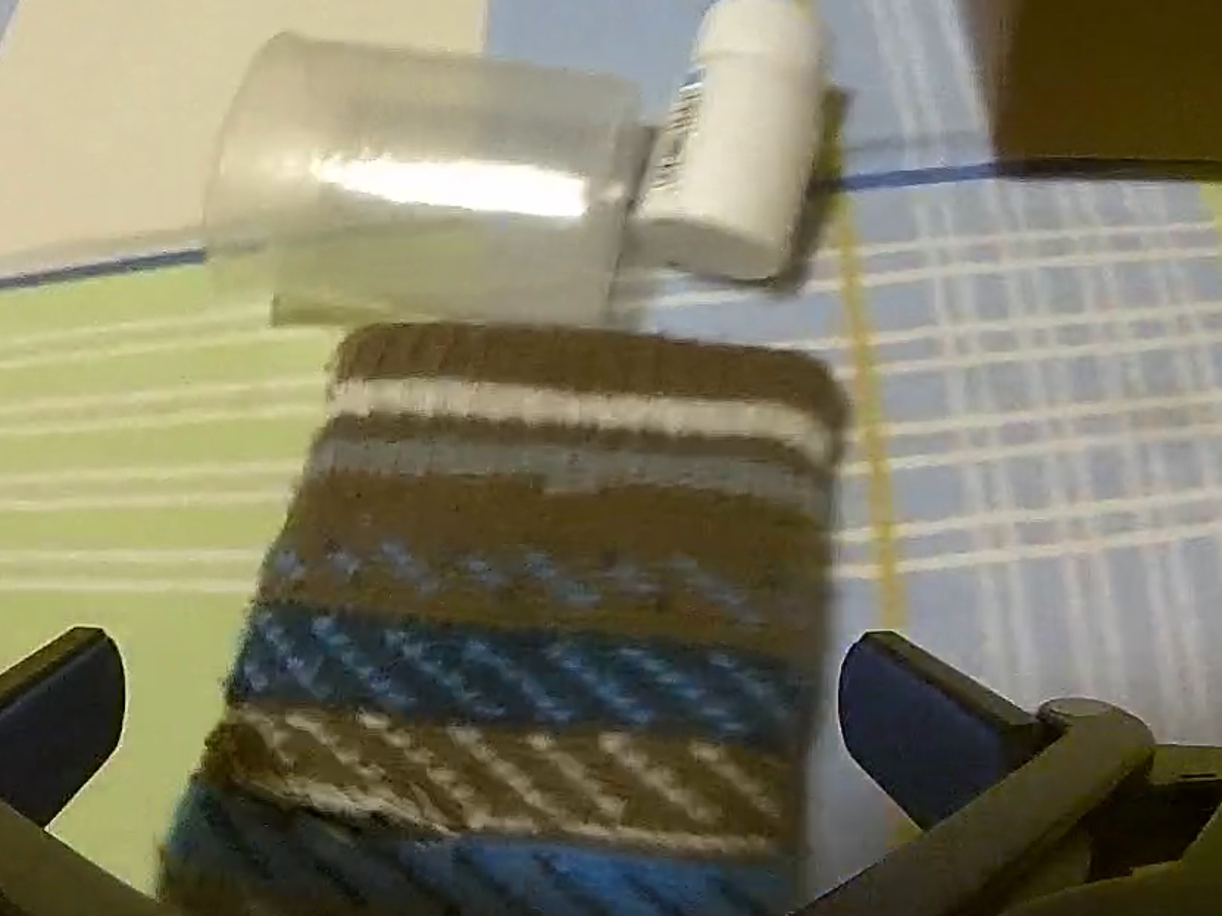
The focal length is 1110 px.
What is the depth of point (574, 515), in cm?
16.7
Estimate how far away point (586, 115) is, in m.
0.19
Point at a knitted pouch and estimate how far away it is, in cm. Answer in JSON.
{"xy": [538, 635], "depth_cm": 15.8}
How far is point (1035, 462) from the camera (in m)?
0.17
